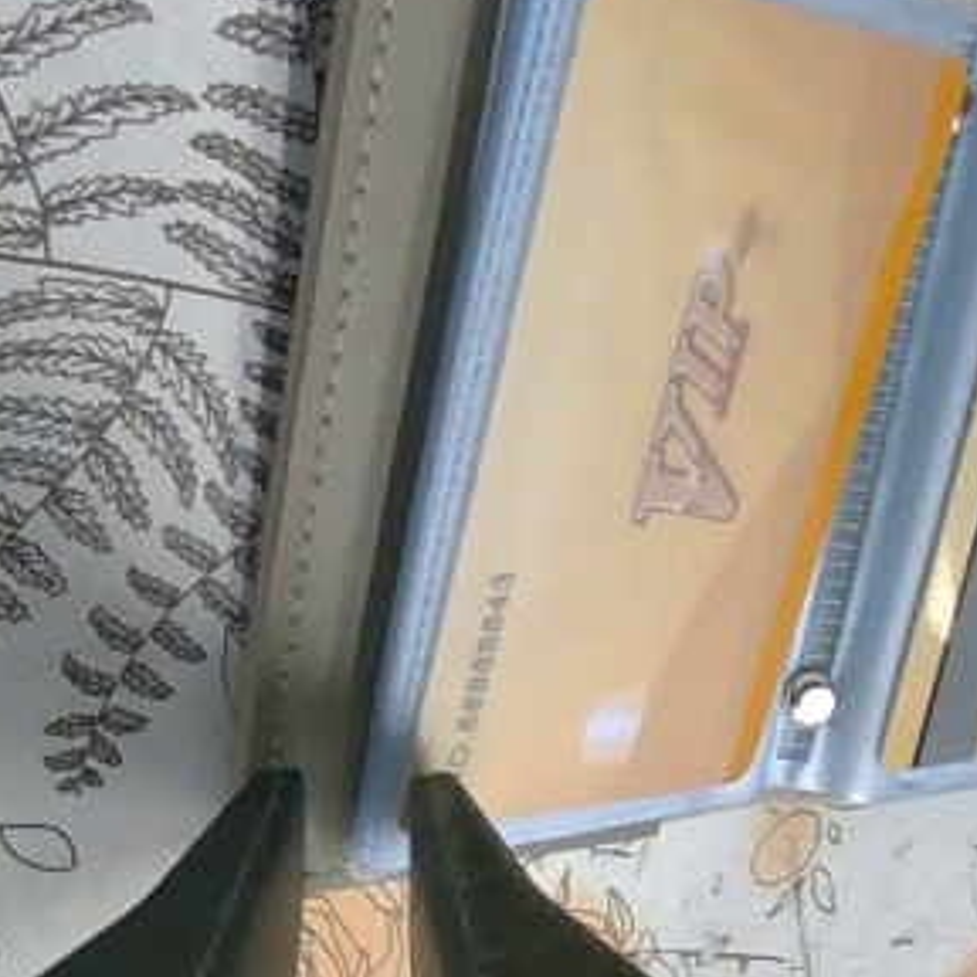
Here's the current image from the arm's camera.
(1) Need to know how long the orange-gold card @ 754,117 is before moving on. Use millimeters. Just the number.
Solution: 85
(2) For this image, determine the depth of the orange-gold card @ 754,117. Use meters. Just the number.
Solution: 0.138
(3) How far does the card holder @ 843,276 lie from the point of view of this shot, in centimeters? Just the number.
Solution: 15.3
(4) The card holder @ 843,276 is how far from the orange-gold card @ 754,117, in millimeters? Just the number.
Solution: 23
